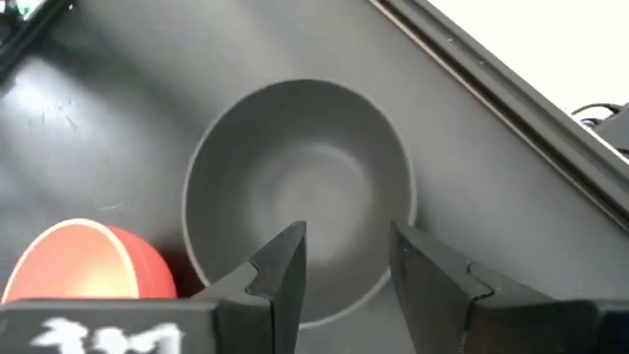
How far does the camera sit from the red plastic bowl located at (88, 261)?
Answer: approximately 0.281 m
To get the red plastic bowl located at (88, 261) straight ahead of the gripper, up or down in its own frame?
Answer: down
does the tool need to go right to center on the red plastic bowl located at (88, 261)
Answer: nope
